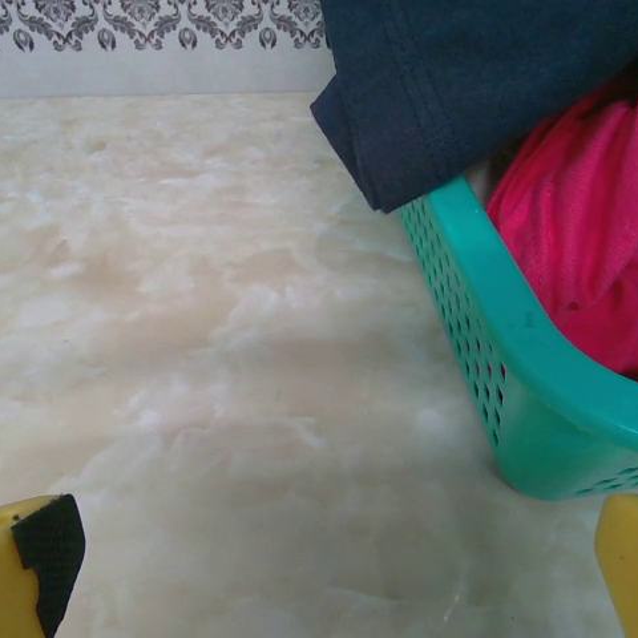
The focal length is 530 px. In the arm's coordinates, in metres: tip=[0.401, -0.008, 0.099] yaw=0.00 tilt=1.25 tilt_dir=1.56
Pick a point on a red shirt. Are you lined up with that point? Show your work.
Red shirt: pixel (617, 226)
Going straight down, the gripper lands: below the picture
Gap right in the picture ~ 0.089 m
Gap up in the picture ~ 0.097 m
Picture right, in the arm's axes = (cos(yaw), sin(yaw)) = (cos(0.00), sin(0.00)) = (1.000, 0.000)
Picture up, in the arm's axes = (-sin(yaw), cos(yaw)) = (0.000, 1.000)
Move = gap right * picture right + gap up * picture up = 0.089 * (1.000, 0.000) + 0.097 * (0.000, 1.000) = (0.089, 0.097) m
New position = tip + move = (0.401, -0.008) + (0.089, 0.097) = (0.490, 0.089) m
Distance to move = sqrt(0.089**2 + 0.097**2) = 0.132 m
Lined up (within 0.02 m)? 0.132 >= 0.02, so no
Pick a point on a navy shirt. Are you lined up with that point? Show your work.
Navy shirt: pixel (471, 81)
Going straight down, the gripper lands: below the picture
Gap right in the picture ~ 0.035 m
Gap up in the picture ~ 0.099 m
Picture right, in the arm's axes = (cos(yaw), sin(yaw)) = (cos(0.00), sin(0.00)) = (1.000, 0.000)
Picture up, in the arm's axes = (-sin(yaw), cos(yaw)) = (0.000, 1.000)
Move = gap right * picture right + gap up * picture up = 0.035 * (1.000, 0.000) + 0.099 * (0.000, 1.000) = (0.035, 0.099) m
New position = tip + move = (0.401, -0.008) + (0.035, 0.099) = (0.436, 0.091) m
Distance to move = sqrt(0.035**2 + 0.099**2) = 0.105 m
Lined up (within 0.02 m)? 0.105 >= 0.02, so no
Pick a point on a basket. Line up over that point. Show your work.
Basket: pixel (537, 386)
Going straight down, the gripper lands: below the picture
Gap right in the picture ~ 0.037 m
Gap up in the picture ~ 0.019 m
Picture right, in the arm's axes = (cos(yaw), sin(yaw)) = (cos(0.00), sin(0.00)) = (1.000, 0.000)
Picture up, in the arm's axes = (-sin(yaw), cos(yaw)) = (0.000, 1.000)
Move = gap right * picture right + gap up * picture up = 0.037 * (1.000, 0.000) + 0.019 * (0.000, 1.000) = (0.037, 0.019) m
New position = tip + move = (0.401, -0.008) + (0.037, 0.019) = (0.438, 0.011) m
Distance to move = sqrt(0.037**2 + 0.019**2) = 0.042 m
Lined up before moving (within 0.02 m)? 0.042 >= 0.02, so no
